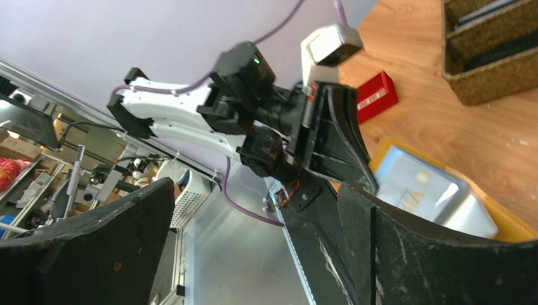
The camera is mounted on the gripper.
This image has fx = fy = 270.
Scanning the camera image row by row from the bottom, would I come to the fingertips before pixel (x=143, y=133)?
yes

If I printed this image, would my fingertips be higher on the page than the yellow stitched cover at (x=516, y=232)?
yes

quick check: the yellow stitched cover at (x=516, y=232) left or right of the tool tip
right

